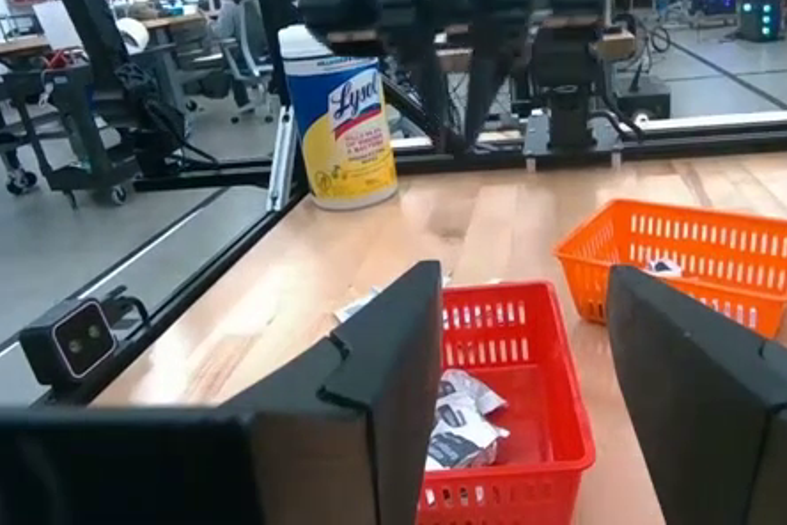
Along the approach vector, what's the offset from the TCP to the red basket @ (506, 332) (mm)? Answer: 230 mm
